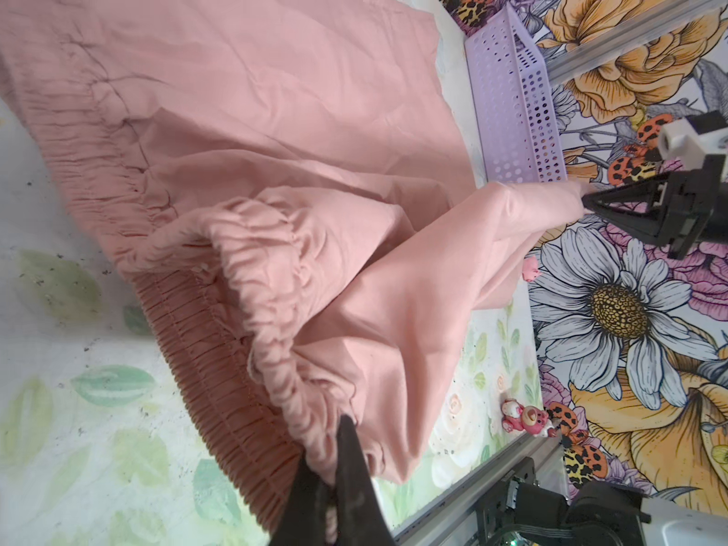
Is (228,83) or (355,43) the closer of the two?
(228,83)

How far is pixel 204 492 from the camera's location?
179 mm

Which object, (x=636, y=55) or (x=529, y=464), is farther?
(x=636, y=55)

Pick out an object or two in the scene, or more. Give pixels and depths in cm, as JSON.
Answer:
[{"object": "lilac perforated basket", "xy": [516, 103], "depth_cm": 55.4}]

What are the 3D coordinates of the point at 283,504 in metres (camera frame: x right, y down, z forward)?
(-0.025, 0.064, 0.091)

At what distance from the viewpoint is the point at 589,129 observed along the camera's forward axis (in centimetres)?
71.7

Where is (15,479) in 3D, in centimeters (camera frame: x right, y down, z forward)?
(-15.4, 8.6, 12.2)

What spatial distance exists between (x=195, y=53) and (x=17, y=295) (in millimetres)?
171

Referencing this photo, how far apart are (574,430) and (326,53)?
81.1cm

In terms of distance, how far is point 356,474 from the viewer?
0.07 meters

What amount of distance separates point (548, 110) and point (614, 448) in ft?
2.20

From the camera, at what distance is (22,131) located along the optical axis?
13.3 cm

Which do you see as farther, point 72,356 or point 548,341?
point 548,341

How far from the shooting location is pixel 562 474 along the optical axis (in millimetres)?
681

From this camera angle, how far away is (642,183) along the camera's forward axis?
38.4cm

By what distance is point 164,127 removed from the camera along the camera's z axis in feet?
0.55

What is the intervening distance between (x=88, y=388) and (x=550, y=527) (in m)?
0.52

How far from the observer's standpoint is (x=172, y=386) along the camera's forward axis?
17.2cm
